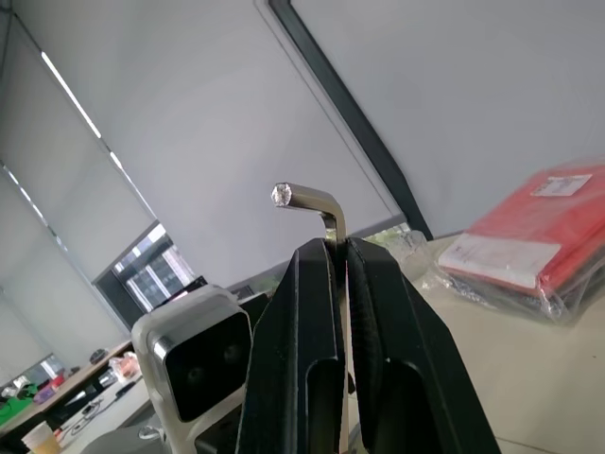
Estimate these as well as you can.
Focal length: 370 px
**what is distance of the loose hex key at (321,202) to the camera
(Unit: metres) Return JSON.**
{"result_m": 0.09}

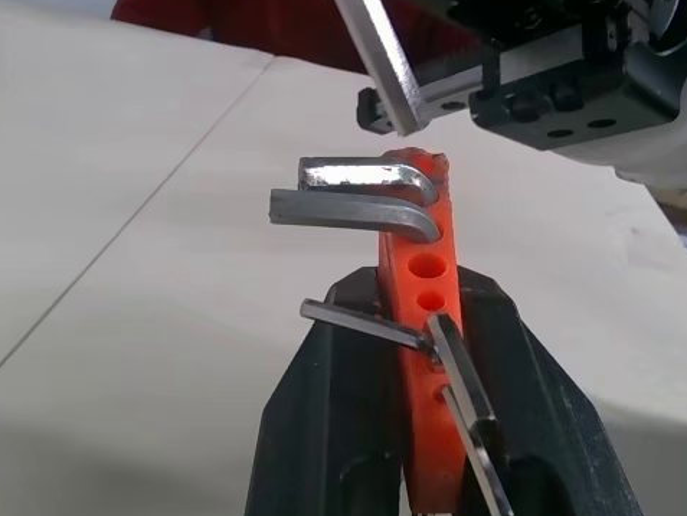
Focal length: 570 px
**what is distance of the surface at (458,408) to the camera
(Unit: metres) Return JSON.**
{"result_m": 0.06}

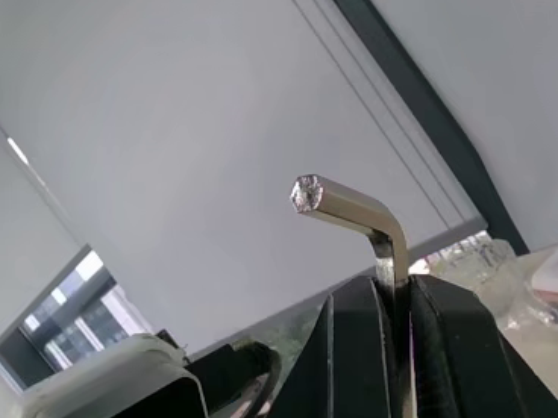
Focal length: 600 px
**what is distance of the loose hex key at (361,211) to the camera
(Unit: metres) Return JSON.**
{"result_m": 0.09}

